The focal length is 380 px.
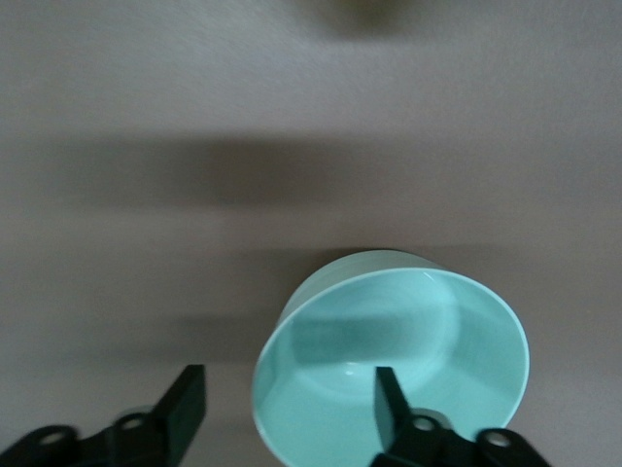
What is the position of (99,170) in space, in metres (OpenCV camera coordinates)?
(-0.092, -0.029, 0.161)

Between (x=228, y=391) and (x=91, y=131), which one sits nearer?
(x=91, y=131)

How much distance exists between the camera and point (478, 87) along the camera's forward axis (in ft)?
0.525

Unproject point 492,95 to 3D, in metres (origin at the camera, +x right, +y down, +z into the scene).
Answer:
(0.077, -0.061, 0.162)

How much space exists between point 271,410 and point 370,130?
138mm

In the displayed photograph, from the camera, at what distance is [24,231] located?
0.168m

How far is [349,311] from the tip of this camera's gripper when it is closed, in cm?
4.9

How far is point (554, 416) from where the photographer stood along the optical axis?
0.237 m

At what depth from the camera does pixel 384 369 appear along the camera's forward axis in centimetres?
14.9

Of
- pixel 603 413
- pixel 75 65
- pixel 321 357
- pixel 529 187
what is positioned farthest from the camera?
pixel 603 413

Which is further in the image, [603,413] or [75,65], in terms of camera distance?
[603,413]

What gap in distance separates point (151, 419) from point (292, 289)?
90 millimetres

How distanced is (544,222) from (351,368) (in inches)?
4.95

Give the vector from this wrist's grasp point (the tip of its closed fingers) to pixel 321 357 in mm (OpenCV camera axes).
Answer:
(14, 3, 41)

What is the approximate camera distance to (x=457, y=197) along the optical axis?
178mm

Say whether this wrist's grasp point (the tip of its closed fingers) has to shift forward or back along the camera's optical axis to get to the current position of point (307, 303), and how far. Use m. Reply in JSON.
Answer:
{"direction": "back", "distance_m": 0.019}

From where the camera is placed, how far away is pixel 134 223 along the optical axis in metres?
0.170

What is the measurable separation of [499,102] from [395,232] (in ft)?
0.237

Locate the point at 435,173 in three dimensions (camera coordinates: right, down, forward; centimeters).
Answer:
(5.6, -2.9, 17.3)

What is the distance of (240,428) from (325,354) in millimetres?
71

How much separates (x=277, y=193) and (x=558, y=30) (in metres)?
0.135

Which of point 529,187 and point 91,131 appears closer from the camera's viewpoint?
point 91,131

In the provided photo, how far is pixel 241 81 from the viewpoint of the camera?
152 millimetres

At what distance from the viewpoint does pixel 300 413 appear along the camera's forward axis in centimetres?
19.7

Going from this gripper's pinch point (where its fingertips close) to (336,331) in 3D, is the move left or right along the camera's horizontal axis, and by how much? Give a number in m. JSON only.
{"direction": "right", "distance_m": 0.022}

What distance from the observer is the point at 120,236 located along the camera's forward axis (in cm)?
17.2

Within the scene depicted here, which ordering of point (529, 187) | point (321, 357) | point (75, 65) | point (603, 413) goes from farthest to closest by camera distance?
point (603, 413) → point (321, 357) → point (529, 187) → point (75, 65)
